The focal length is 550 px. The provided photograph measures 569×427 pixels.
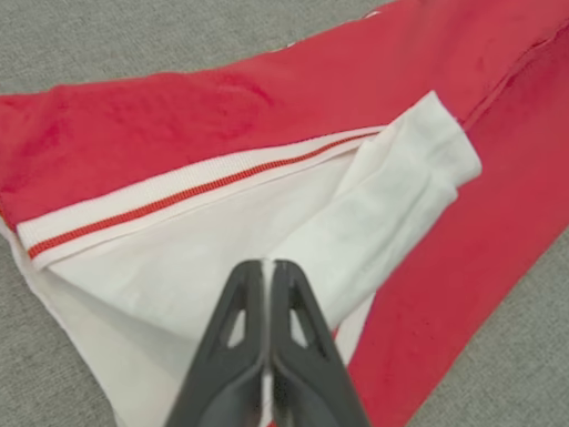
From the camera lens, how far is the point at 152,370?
0.17 metres

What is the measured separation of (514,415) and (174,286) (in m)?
0.14

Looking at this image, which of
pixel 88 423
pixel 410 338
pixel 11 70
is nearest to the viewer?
pixel 88 423

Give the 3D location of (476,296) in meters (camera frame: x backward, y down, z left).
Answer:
(-0.224, 0.034, -0.078)

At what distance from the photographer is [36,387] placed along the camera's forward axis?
166mm

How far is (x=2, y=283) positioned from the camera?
18.0cm

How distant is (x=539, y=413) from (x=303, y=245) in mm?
136

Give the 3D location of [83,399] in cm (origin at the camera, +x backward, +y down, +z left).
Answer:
(-16.8, 6.0, 6.5)

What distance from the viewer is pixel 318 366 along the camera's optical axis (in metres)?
0.08

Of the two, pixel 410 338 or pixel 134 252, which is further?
pixel 410 338

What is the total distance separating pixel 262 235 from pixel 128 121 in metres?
0.07

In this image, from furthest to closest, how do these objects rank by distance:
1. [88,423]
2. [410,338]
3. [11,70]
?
1. [11,70]
2. [410,338]
3. [88,423]

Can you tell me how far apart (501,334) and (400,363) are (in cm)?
5.4

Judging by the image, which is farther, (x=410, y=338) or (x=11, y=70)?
(x=11, y=70)

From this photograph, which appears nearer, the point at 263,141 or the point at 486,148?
the point at 263,141

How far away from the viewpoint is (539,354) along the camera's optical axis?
22.7cm

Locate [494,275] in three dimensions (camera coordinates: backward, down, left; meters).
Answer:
(-0.233, 0.026, -0.088)

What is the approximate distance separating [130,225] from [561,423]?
0.609ft

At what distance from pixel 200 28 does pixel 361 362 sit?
0.589 feet

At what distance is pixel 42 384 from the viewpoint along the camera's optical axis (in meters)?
0.17

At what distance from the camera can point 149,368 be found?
16.8 centimetres

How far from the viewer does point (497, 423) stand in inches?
8.14

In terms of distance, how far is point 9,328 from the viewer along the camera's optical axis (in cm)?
17.3
